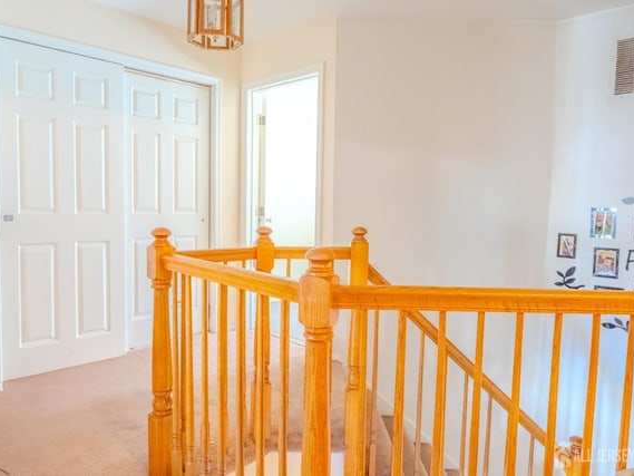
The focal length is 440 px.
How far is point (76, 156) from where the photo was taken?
270 centimetres

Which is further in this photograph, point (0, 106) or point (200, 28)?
point (0, 106)

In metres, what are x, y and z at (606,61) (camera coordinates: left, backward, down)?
(-1.81, -2.79, -1.10)

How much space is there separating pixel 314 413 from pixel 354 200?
78.2 inches

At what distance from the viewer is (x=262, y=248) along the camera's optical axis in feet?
6.70

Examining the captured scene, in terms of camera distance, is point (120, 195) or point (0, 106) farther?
point (120, 195)

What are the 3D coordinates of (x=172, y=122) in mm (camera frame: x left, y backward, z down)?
(1045, -3203, -836)

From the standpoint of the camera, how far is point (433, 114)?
299 centimetres

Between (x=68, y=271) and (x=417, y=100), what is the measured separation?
2.48 m

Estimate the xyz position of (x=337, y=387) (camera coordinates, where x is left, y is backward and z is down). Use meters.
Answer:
(-0.11, -2.55, 0.85)

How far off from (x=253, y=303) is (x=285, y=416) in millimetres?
2337

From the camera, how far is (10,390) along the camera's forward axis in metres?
2.39

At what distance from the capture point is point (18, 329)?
251 cm

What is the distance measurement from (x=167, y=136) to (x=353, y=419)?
2.54 meters

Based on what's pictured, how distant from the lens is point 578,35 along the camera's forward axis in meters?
2.86

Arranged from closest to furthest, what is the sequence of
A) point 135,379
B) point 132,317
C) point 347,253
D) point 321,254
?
point 321,254, point 347,253, point 135,379, point 132,317

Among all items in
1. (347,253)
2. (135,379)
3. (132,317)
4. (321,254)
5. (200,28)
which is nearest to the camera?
(321,254)

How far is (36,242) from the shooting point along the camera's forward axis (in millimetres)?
2566

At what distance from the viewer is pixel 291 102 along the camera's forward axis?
4.87 meters

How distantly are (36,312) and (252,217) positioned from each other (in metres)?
1.59

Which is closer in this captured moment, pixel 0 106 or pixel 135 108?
pixel 0 106

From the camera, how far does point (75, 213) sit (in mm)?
2721

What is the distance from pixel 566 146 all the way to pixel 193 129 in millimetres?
2615
